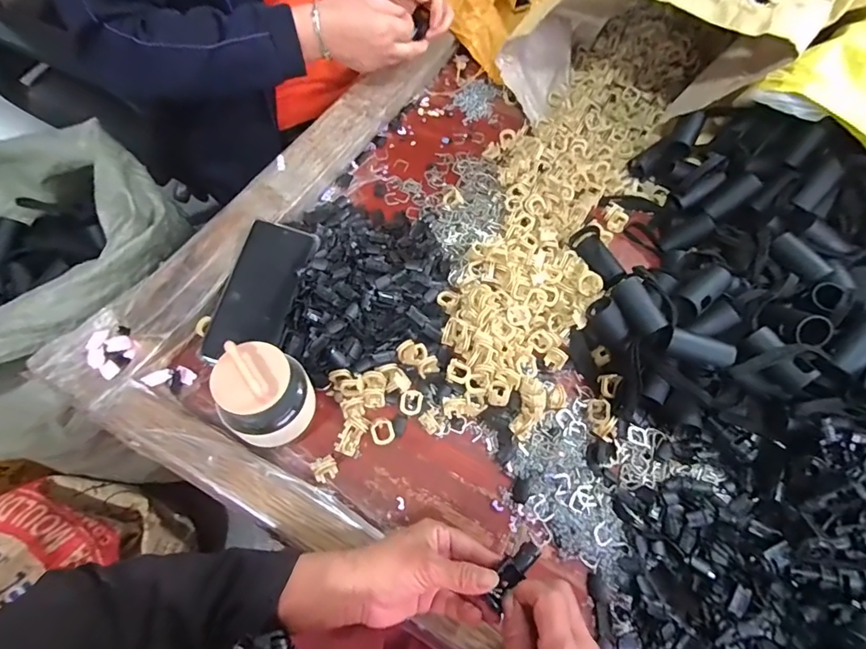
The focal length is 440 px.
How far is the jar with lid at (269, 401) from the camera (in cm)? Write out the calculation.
Edges: (210, 394), (315, 394)
Actual span parallel to the image plane ≈ 9.0 cm
Span in the image = 315 - 210 = 105 px
Depth = focal length * actual span / span in the image = 440 * 9.0 / 105 = 37.7 cm
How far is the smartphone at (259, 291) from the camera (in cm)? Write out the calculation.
Edges: (268, 222), (214, 362)
Actual span parallel to the image plane ≈ 16.1 cm
Span in the image = sqrt((268 - 214)^2 + (362 - 222)^2) = 150 px
Depth = focal length * actual span / span in the image = 440 * 16.1 / 150 = 47.2 cm
